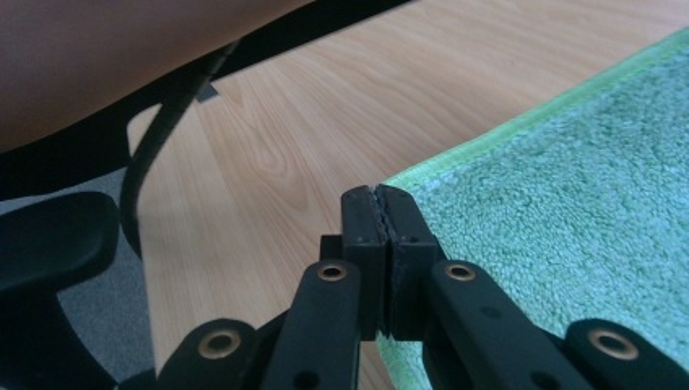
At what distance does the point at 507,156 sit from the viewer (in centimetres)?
20.7

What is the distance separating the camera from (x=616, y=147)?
7.72 inches

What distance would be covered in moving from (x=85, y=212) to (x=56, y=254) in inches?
1.45

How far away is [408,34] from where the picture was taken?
1.172 feet

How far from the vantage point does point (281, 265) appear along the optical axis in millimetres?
189

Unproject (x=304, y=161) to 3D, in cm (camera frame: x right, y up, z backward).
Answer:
(-2.7, 2.3, -24.6)

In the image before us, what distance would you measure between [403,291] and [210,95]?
325 mm

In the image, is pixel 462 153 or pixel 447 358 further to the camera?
pixel 462 153

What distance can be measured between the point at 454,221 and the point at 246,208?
0.126m

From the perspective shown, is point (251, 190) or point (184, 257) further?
point (251, 190)

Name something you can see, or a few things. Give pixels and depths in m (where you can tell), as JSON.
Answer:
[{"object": "cable", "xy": [155, 153]}, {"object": "forearm", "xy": [122, 56]}, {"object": "towel", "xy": [567, 202], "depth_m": 0.181}]

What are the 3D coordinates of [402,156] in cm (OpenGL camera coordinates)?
(3.8, 2.5, -23.2)

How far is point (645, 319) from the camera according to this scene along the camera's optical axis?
5.10 inches

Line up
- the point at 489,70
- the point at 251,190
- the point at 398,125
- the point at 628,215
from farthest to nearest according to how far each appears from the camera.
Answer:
1. the point at 489,70
2. the point at 398,125
3. the point at 251,190
4. the point at 628,215

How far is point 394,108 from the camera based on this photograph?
0.890 ft

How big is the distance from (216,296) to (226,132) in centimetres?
15.4

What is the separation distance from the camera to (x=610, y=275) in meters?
0.151

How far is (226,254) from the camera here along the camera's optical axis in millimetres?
201
